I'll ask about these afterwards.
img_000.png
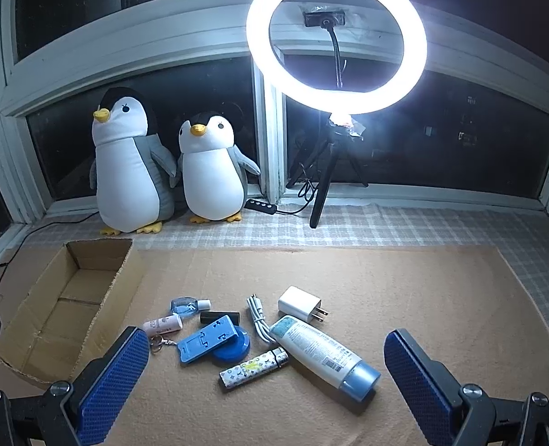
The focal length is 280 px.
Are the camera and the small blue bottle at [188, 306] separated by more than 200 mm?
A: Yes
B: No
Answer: A
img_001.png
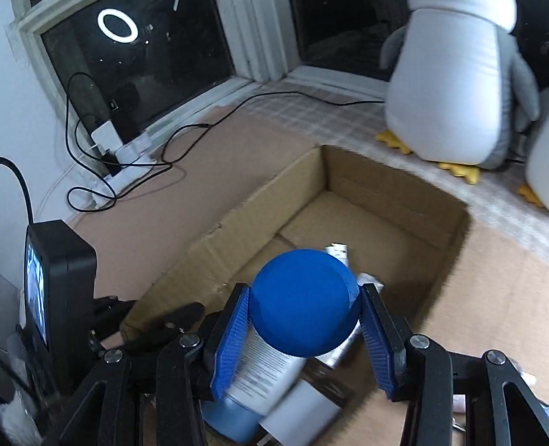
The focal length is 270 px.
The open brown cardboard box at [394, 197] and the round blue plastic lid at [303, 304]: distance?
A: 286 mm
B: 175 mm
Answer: B
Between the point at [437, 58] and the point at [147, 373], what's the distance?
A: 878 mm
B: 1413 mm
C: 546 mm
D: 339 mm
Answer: D
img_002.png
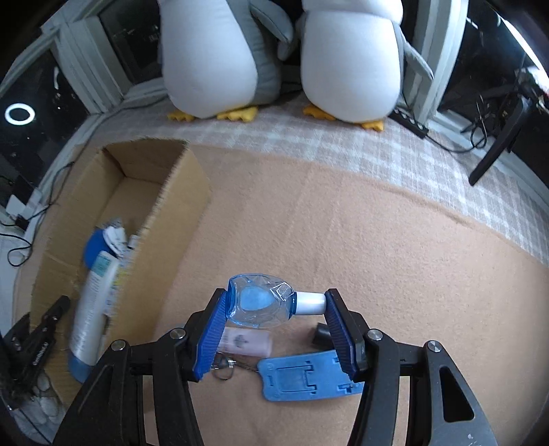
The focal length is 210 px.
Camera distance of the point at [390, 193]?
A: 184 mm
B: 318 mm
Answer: A
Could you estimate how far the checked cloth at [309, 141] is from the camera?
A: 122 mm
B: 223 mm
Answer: B
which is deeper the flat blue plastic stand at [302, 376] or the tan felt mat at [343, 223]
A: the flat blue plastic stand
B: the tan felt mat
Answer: B
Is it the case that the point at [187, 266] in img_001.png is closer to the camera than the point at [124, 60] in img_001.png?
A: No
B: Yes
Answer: B
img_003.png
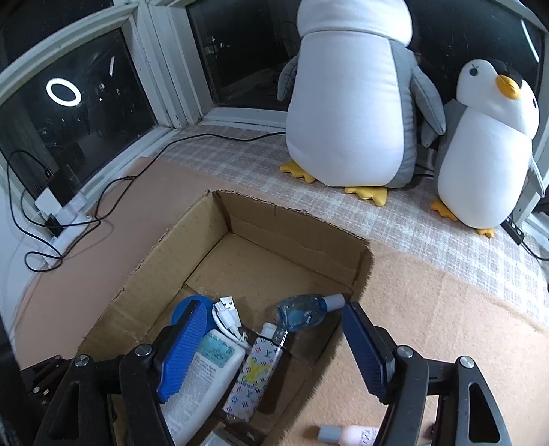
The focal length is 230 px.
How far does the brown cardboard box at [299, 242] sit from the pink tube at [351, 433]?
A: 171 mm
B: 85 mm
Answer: A
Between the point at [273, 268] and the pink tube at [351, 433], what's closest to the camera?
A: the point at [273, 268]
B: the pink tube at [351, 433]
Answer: B
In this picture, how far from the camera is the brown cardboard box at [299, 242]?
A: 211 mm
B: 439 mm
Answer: A
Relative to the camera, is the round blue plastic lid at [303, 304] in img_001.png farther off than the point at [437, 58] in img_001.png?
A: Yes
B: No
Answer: B
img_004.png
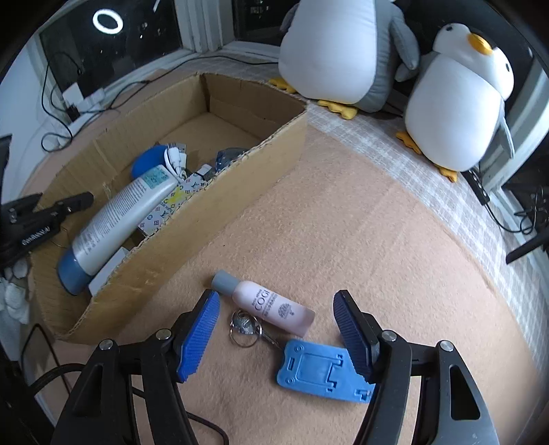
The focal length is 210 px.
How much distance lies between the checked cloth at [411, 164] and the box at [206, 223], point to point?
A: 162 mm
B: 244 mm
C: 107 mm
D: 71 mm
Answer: B
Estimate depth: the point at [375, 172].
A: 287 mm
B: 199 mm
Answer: B
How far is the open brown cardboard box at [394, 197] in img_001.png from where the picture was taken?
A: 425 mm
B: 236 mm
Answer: B
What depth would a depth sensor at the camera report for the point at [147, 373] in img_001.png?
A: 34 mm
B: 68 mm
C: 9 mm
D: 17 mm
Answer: B
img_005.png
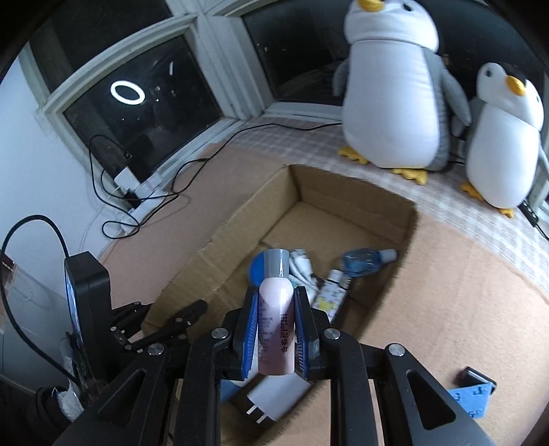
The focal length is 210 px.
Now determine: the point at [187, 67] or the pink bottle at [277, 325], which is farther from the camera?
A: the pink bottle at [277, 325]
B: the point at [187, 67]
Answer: B
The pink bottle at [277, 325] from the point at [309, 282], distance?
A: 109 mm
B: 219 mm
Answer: A
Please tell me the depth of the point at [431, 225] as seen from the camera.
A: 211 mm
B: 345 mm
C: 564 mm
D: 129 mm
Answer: A
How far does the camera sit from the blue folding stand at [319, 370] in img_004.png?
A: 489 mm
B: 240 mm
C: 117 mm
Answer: C
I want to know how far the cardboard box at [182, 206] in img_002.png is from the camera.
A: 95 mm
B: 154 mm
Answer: B
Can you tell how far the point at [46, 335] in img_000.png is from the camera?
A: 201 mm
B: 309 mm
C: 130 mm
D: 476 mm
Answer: B
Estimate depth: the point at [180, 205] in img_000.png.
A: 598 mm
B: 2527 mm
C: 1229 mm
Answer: A
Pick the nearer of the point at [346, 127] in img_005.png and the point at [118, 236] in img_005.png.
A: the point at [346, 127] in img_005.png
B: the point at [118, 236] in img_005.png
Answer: A
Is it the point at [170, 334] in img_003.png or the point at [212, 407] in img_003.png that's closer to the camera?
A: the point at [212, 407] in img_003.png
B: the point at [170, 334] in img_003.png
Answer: B
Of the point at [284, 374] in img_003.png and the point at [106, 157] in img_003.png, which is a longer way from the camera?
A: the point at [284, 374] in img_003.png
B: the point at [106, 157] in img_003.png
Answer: B
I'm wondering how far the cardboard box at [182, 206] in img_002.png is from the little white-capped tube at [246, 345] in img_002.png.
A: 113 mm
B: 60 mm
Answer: A
